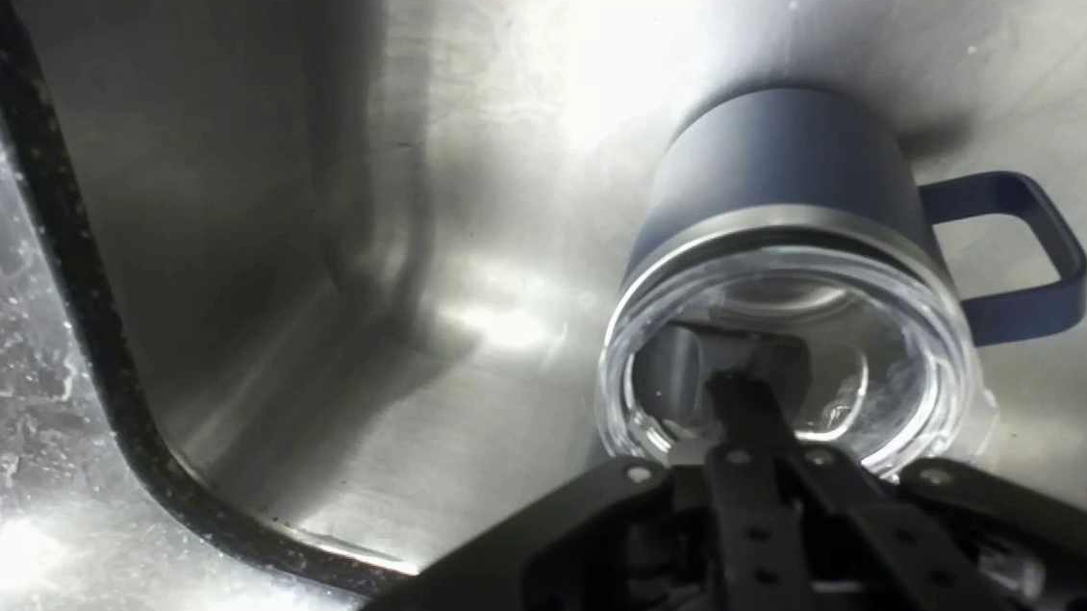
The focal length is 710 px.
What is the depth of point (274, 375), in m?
0.227
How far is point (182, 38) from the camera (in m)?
0.161
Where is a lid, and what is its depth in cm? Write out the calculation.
Position in the image: (810, 317)
Endpoints: (607, 344), (978, 368)
Span in pixels = √((978 − 607)² + (368 − 344)²) = 372 px
Real span ≈ 8.5 cm
Distance = focal length × real span / span in pixels = 710 × 8.5 / 372 = 16.2 cm
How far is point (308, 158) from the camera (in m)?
0.236
